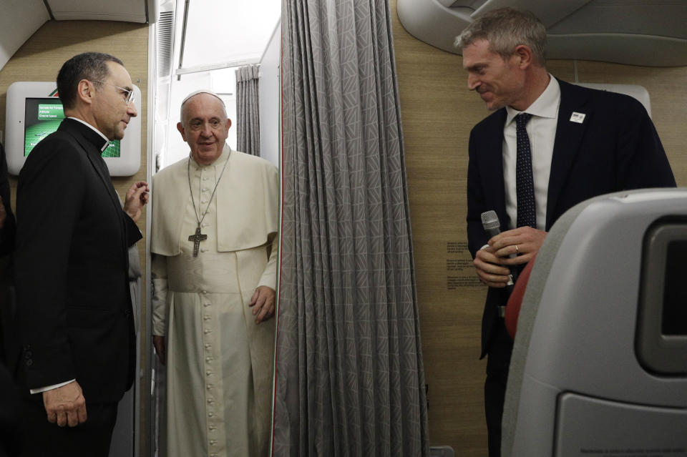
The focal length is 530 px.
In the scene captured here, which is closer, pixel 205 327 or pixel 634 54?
pixel 205 327

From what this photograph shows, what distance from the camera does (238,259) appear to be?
8.55ft

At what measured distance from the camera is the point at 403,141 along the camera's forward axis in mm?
2641

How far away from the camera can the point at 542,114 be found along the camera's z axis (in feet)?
6.67

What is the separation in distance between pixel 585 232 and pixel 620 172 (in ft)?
4.12

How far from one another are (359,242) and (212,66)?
13.1 ft

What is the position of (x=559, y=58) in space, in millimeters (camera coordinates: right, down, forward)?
(1249, -986, 3082)

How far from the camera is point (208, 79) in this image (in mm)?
6039

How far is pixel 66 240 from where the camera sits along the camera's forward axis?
166cm

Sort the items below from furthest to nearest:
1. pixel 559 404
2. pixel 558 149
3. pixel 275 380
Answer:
pixel 275 380 → pixel 558 149 → pixel 559 404

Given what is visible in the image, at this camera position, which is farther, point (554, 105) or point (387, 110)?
point (387, 110)

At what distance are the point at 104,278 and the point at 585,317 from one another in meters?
1.56

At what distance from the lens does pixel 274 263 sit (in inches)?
103

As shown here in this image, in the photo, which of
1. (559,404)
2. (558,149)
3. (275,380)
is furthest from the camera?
(275,380)

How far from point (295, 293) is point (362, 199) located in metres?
0.53

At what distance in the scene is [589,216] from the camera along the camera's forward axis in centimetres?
82

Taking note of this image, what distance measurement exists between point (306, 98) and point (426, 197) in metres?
0.88

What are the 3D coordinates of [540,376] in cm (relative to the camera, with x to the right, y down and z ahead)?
(31, 24, 85)

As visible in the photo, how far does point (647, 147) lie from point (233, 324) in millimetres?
1877

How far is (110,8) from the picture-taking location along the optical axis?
2.47m

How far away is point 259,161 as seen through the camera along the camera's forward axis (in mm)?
2832

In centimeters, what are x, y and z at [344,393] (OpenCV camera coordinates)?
(0, 74, 239)

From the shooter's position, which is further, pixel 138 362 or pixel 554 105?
pixel 138 362
